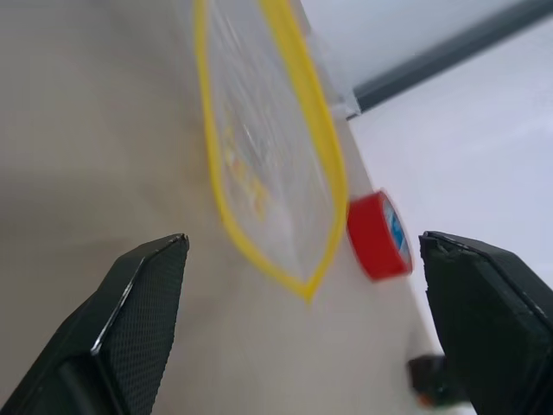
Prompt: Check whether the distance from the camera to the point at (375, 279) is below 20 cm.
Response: nope

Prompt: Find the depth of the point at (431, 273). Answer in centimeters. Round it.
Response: Its depth is about 9 cm.

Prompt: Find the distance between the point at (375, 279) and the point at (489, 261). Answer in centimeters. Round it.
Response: roughly 35 cm

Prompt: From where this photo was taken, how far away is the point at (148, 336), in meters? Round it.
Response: 0.07 m, roughly.

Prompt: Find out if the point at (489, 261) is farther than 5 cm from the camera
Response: yep

